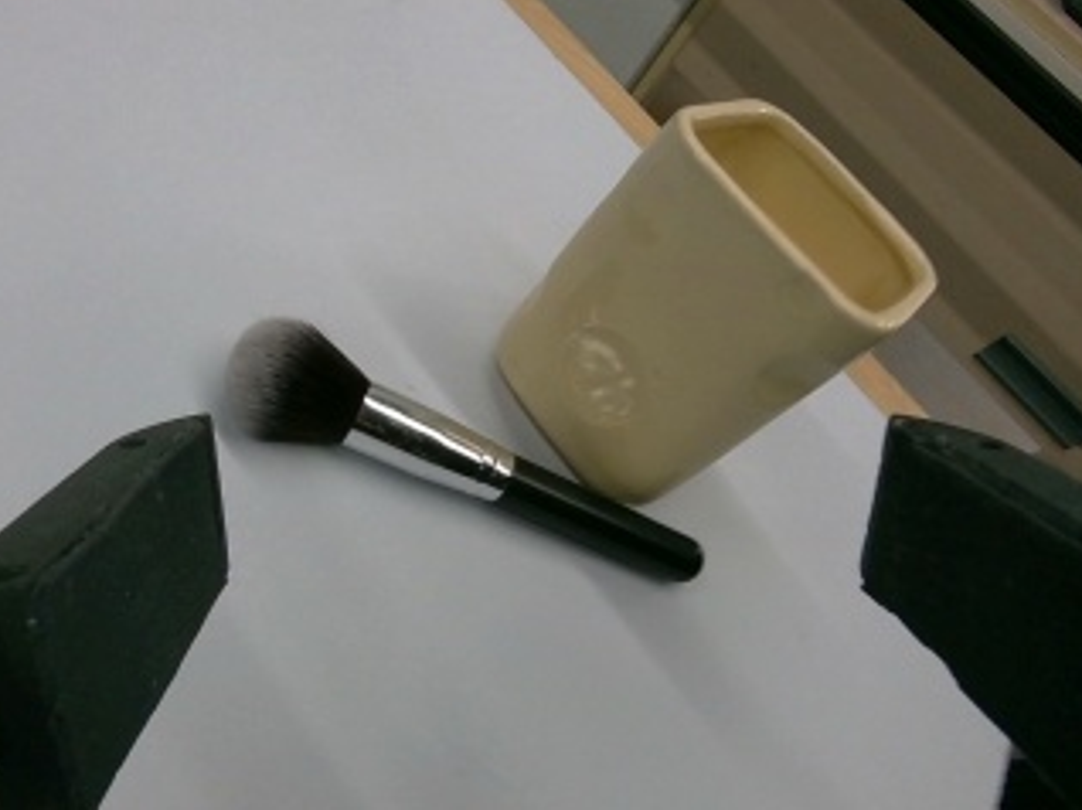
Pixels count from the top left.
With the cup near (x=736, y=273) as the reference, the makeup brush near (x=307, y=396) lies to the left in the picture.
the on-screen vertical direction for getting the makeup brush near (x=307, y=396) to the cup near (x=736, y=273) is up
